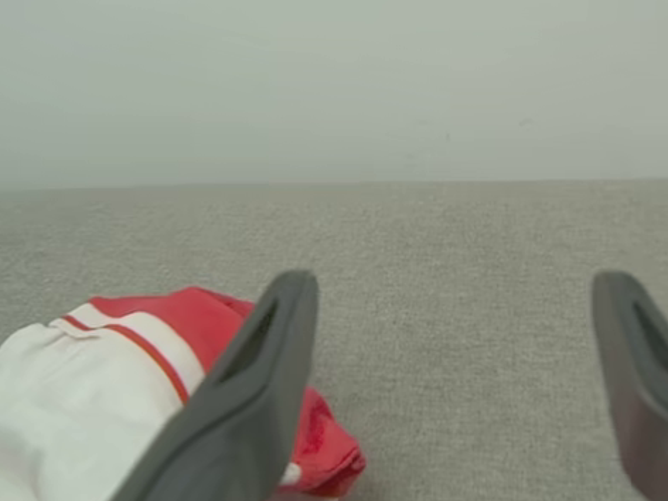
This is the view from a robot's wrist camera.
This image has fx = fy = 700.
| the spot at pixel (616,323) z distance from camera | 90 mm |
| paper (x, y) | not in frame |
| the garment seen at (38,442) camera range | 222 mm |
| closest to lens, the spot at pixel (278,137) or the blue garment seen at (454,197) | blue garment not found |
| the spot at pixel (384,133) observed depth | 655 mm |
